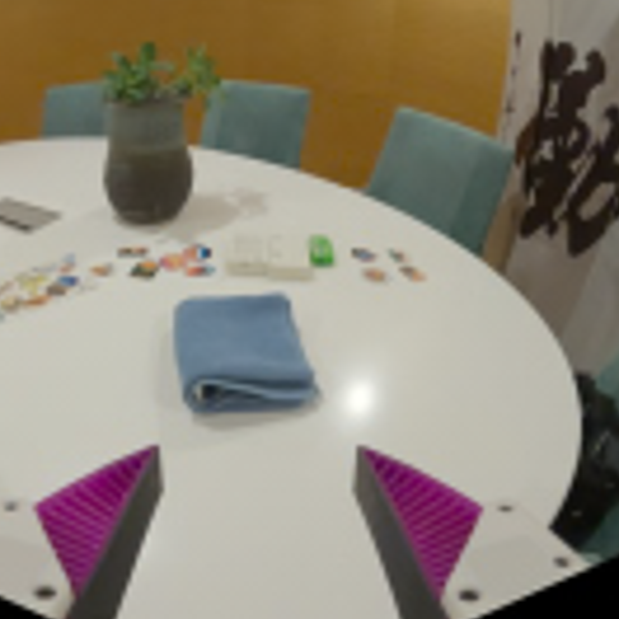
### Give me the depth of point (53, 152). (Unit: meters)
1.32 m.

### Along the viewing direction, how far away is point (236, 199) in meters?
1.02 m.

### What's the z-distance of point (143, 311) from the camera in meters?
0.61 m.

